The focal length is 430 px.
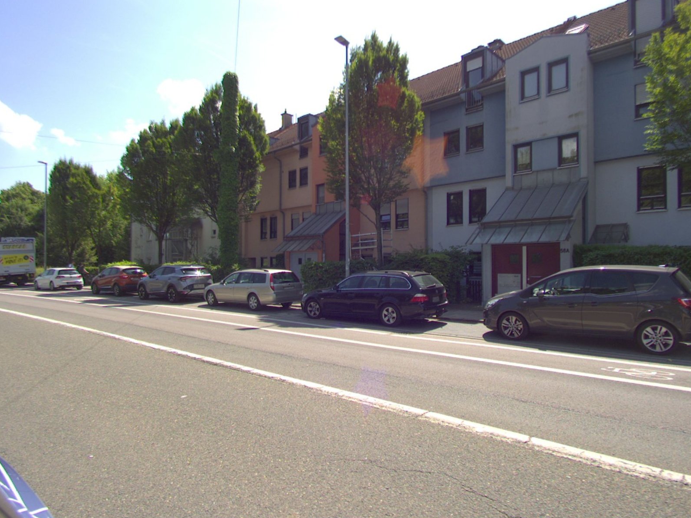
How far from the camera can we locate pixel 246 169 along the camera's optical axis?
24335 mm

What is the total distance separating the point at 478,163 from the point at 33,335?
646 inches

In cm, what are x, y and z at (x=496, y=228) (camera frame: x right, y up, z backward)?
(531, 105, -1520)

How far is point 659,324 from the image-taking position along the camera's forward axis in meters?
7.86

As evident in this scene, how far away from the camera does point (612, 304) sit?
27.3 ft

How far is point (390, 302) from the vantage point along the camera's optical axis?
11.8 metres

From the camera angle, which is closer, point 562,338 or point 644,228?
point 562,338

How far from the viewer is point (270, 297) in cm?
1531

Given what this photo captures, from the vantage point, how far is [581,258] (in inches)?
536

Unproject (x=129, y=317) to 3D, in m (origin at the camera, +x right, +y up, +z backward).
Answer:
(-6.29, -1.66, -12.74)

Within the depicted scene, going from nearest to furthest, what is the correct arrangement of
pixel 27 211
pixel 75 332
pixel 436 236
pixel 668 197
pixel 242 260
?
pixel 75 332 → pixel 668 197 → pixel 436 236 → pixel 242 260 → pixel 27 211

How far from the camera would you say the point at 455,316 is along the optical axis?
12852mm

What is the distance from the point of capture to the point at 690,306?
7639 millimetres

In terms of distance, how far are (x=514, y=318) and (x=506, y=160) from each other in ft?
33.2

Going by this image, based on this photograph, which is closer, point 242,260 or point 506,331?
point 506,331

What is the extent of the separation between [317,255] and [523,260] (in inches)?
407

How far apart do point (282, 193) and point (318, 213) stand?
4.76 metres

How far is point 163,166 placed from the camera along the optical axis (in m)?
28.3

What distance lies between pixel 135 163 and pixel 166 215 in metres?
3.82

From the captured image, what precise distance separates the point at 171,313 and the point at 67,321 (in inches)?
139

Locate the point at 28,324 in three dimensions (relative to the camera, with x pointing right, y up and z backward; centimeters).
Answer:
(-782, -158, -1079)

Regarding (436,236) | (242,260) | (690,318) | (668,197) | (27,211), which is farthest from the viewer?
(27,211)

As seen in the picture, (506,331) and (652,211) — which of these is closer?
(506,331)
